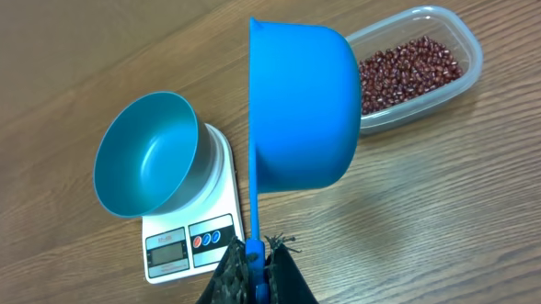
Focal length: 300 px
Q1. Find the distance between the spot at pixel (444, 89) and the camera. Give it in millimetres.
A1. 289 millimetres, roughly.

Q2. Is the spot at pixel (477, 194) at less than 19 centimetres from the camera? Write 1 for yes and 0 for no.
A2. 0

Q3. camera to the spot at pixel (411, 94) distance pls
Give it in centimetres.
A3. It's about 32 centimetres away.

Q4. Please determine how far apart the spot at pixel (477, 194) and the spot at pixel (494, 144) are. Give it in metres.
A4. I get 0.06 metres.

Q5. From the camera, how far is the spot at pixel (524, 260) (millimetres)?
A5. I'd say 279 millimetres.

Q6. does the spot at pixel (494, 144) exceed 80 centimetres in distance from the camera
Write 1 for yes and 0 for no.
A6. 0

